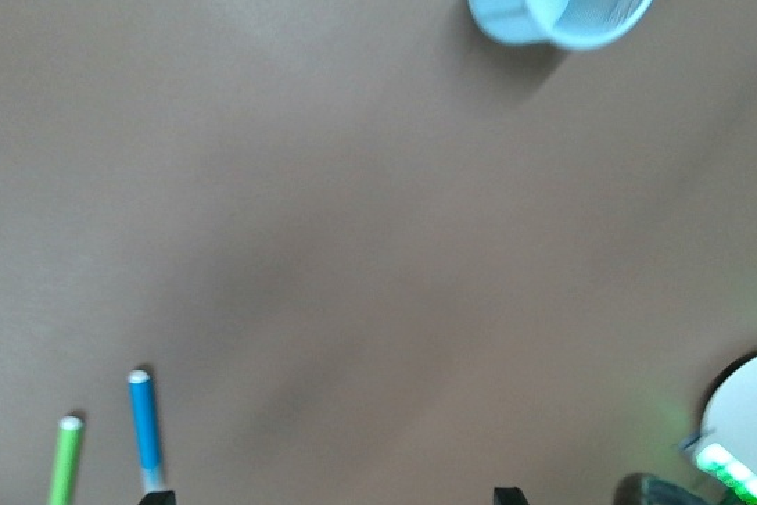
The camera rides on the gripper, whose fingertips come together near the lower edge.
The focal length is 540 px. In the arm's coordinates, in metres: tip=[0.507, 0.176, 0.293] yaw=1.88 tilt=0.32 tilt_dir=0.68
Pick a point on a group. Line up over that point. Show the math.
Group: pixel (143, 426)
Going straight down, the gripper lands at: (309, 229)
Gap right in the picture ~ -0.154 m
Gap up in the picture ~ -0.168 m
Picture right, in the arm's axes = (cos(yaw), sin(yaw)) = (cos(1.88), sin(1.88)) = (-0.304, 0.953)
Picture up, in the arm's axes = (-sin(yaw), cos(yaw)) = (-0.953, -0.304)
Move = gap right * picture right + gap up * picture up = -0.154 * (-0.304, 0.953) + (-0.168) * (-0.953, -0.304) = (0.207, -0.096) m
New position = tip + move = (0.507, 0.176) + (0.207, -0.096) = (0.714, 0.080) m
Distance to move = sqrt(0.207**2 + (-0.096)**2) = 0.228 m
Lined up to begin with (within 0.02 m)? 0.228 >= 0.02, so no
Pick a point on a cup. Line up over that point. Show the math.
Cup: pixel (562, 3)
Going straight down, the gripper lands at: (309, 229)
Gap right in the picture ~ 0.192 m
Gap up in the picture ~ 0.163 m
Picture right, in the arm's axes = (cos(yaw), sin(yaw)) = (cos(1.88), sin(1.88)) = (-0.304, 0.953)
Picture up, in the arm's axes = (-sin(yaw), cos(yaw)) = (-0.953, -0.304)
Move = gap right * picture right + gap up * picture up = 0.192 * (-0.304, 0.953) + 0.163 * (-0.953, -0.304) = (-0.214, 0.133) m
New position = tip + move = (0.507, 0.176) + (-0.214, 0.133) = (0.293, 0.309) m
Distance to move = sqrt((-0.214)**2 + 0.133**2) = 0.252 m
Lined up to begin with (within 0.02 m)? 0.252 >= 0.02, so no
